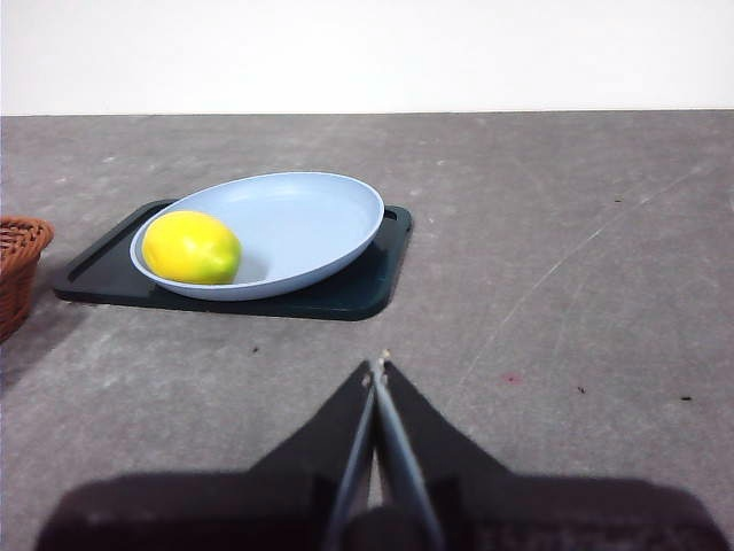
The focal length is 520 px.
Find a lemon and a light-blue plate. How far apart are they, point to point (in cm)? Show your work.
Lemon: pixel (189, 247), depth ≈ 34.7 cm
Light-blue plate: pixel (302, 224), depth ≈ 44.8 cm
Offset in the image plane ≈ 6.6 cm
Depth offset = 44.8 - 34.7 = 10.1 cm
Distance = √(offset in the image plane² + depth offset²) = √(6.6² + 10.1²) = 12.1 cm
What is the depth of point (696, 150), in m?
0.561
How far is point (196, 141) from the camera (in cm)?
69.9
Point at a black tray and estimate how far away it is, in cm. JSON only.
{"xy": [103, 276], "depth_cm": 41.1}
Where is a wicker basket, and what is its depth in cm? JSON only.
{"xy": [24, 235], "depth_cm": 36.6}
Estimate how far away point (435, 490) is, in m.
0.070
